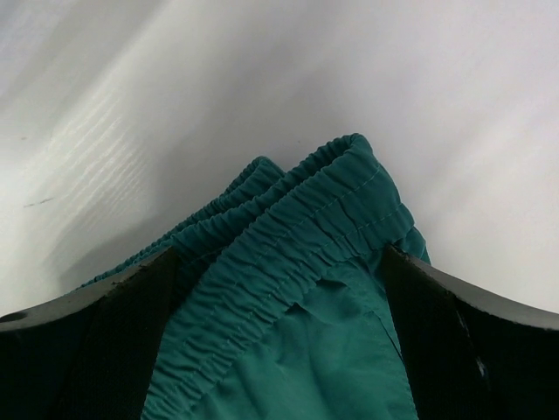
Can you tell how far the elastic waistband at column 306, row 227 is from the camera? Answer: 14.7 cm
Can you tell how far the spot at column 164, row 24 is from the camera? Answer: 16.1 cm
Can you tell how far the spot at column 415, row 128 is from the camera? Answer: 18.8 cm
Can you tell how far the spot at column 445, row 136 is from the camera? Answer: 19.1 cm
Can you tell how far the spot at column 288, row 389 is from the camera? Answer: 18.0 cm
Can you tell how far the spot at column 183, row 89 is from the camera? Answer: 17.0 cm
